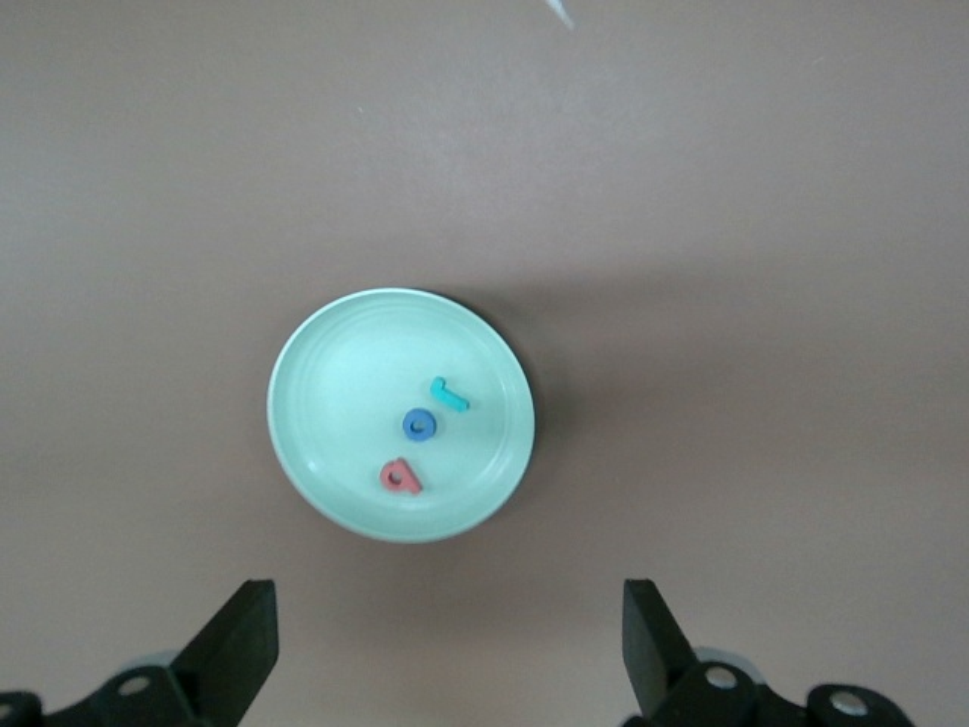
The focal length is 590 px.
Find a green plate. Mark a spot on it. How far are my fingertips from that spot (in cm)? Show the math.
Where the fingertips would meet: at (452, 592), depth ~ 16.4 cm
Green plate: at (361, 364), depth ~ 44.2 cm
Forward = object depth - fingertip depth = 44.2 - 16.4 = 27.8 cm
Right of the fingertips ~ -8.6 cm
Down from the fingertips ~ -6.7 cm
Total distance = sqrt(forward**2 + right**2 + down**2) = sqrt(27.8**2 + (-8.6)**2 + (-6.7)**2) = 29.9 cm
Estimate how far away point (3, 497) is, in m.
0.498
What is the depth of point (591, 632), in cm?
50.1
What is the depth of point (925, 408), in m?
0.432
